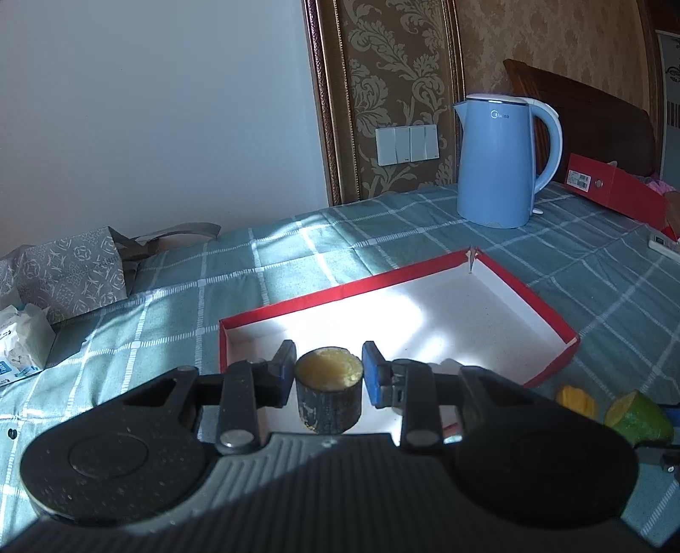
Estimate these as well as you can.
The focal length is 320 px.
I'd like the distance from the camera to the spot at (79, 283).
Approximately 381 millimeters.

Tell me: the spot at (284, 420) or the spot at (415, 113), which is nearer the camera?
The spot at (284, 420).

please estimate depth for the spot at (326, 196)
Approximately 714 millimeters.

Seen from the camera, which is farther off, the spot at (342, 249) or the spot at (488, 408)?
The spot at (342, 249).

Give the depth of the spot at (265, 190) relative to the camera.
Approximately 710 millimeters.

